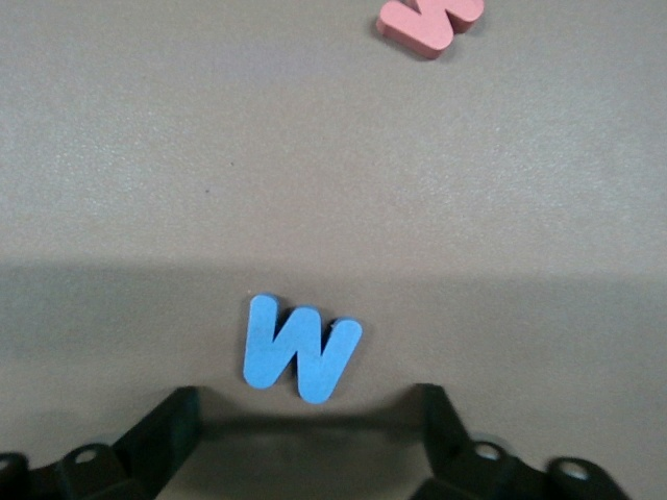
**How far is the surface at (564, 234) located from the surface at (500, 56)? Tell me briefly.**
Looks like 67 mm.

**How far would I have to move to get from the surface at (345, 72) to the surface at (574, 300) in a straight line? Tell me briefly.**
Close to 115 mm.

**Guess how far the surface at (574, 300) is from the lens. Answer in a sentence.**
Its depth is about 146 mm.

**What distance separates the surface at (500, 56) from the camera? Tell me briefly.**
Approximately 140 mm.

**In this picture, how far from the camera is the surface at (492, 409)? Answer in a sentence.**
I'd estimate 146 mm.

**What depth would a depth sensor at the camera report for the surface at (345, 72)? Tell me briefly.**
138 mm from the camera.

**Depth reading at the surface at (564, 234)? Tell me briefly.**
145 mm, roughly.

